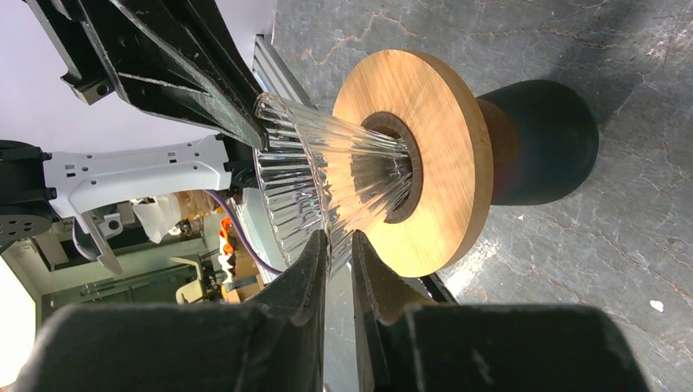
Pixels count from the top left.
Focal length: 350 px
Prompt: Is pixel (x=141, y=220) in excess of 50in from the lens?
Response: No

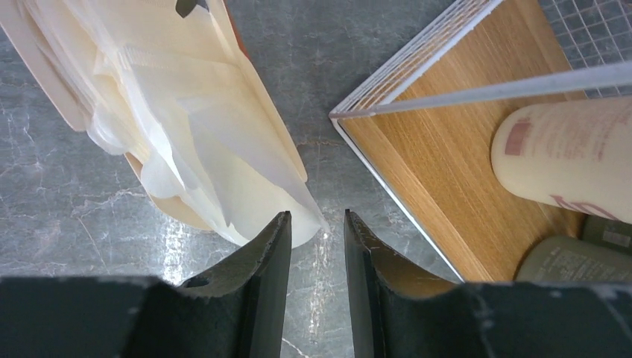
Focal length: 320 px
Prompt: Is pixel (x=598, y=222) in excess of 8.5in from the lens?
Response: Yes

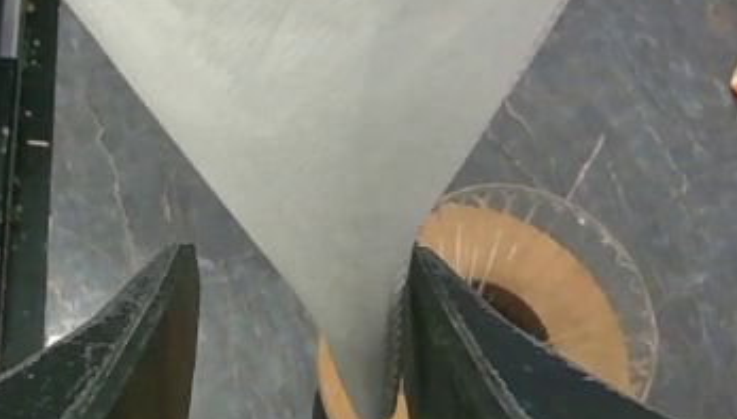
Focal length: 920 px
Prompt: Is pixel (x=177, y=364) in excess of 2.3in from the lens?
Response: Yes

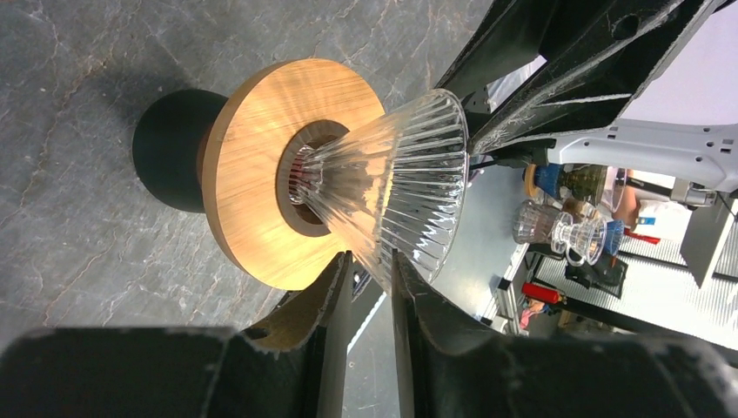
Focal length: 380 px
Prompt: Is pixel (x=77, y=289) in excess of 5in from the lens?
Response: Yes

